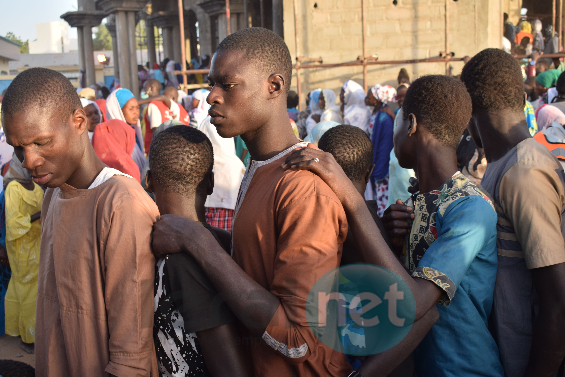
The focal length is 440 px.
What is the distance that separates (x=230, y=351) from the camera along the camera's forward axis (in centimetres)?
136

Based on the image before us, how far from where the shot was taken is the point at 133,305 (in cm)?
143

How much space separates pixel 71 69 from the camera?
1151 inches

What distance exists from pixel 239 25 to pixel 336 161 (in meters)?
16.2

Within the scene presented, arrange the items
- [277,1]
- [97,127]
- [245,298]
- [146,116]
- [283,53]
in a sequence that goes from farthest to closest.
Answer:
[277,1] → [146,116] → [97,127] → [283,53] → [245,298]

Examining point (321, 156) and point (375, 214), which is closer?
point (321, 156)

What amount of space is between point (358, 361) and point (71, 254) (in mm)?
1106

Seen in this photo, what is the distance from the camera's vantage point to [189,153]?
1784mm

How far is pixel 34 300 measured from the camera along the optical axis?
4051 mm

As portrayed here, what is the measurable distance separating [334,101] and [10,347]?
5.78 m

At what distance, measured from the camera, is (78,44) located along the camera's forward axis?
56.7ft

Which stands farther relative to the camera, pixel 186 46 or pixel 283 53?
pixel 186 46

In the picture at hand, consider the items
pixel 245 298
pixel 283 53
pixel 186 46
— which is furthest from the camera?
pixel 186 46

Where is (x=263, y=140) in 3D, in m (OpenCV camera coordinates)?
(-0.07, -0.17, 1.52)

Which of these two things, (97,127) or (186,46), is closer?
(97,127)

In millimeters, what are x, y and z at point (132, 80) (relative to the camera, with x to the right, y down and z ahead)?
(-4928, -3563, 14320)

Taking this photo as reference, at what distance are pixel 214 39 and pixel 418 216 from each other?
18732 millimetres

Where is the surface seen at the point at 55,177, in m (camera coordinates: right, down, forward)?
(-0.82, -0.04, 1.57)

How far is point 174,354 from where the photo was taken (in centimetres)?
149

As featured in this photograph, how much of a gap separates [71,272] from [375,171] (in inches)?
180

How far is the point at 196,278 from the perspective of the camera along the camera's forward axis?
139 centimetres

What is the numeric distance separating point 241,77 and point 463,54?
8495mm

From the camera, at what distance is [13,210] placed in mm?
3775
